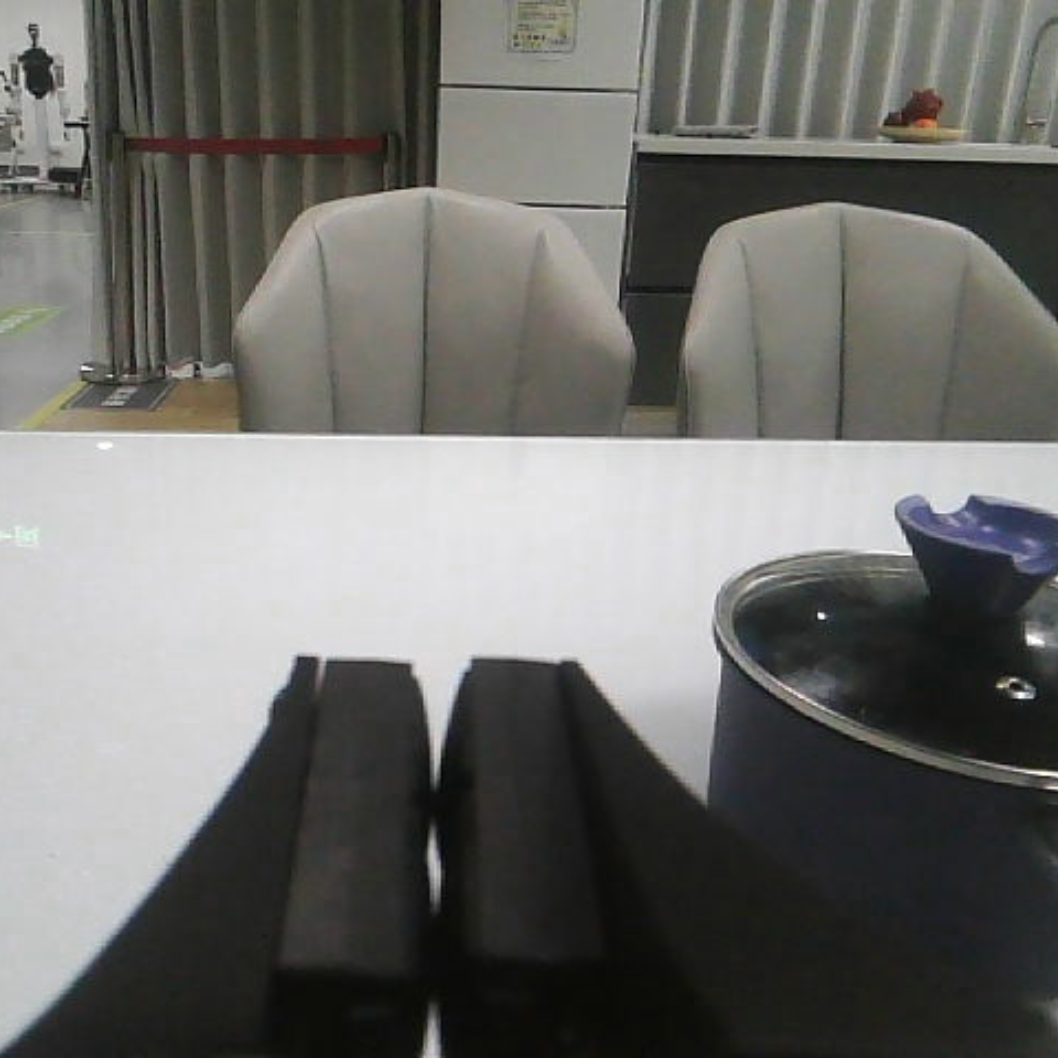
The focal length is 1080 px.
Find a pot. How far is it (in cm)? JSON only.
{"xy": [935, 737], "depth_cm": 32.6}
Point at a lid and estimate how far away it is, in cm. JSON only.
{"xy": [1032, 695], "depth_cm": 33.9}
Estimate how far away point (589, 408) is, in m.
1.316
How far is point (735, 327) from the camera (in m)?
1.319
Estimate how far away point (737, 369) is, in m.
1.310
